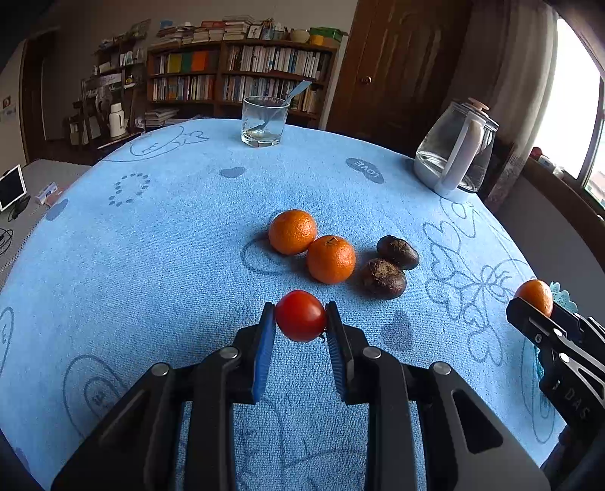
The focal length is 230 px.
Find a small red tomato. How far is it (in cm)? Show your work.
Pixel: (300, 316)
Edges: (281, 298), (319, 335)
Apparent size = √((319 - 281)² + (335 - 298)²) = 53 px
Actual size ≈ 2.7 cm
Distance from the camera = focal length × actual size / apparent size = 230 × 2.7 / 53 = 11.7 cm
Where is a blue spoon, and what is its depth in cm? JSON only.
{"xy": [298, 90], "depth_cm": 27.7}
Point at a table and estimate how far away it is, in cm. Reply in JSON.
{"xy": [151, 246], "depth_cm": 16.8}
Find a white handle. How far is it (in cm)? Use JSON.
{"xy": [456, 150], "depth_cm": 28.9}
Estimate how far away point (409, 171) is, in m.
0.406
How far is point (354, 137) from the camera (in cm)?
167.6
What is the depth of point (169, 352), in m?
0.119
